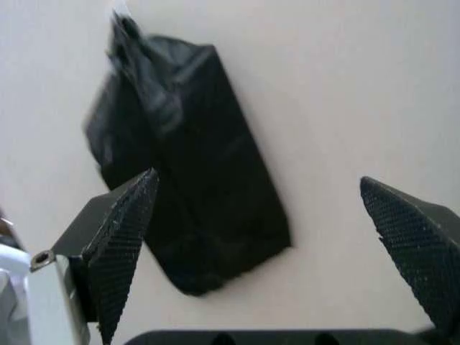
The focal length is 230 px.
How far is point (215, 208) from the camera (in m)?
0.49
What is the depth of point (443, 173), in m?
0.43
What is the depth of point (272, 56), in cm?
44.8
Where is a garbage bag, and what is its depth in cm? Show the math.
Position in the image: (167, 114)
Opposite edges: (104, 178), (244, 119)
Size in the image = √((244 - 104)² + (178 - 119)²) = 152 px
Actual size ≈ 31.1 cm
Distance = focal length · actual size / size in the image = 230 · 31.1 / 152 = 47.1 cm
